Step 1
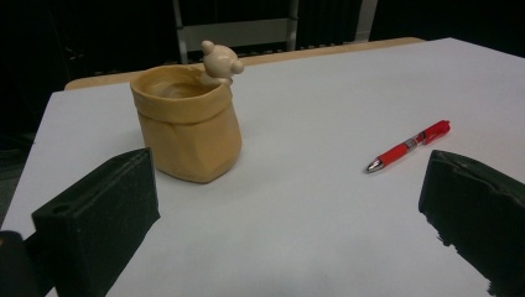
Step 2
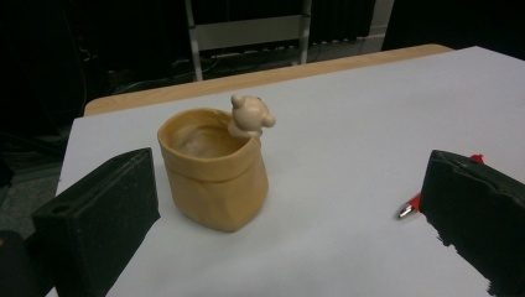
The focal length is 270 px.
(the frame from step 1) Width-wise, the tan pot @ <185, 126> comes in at 7.5 centimetres.
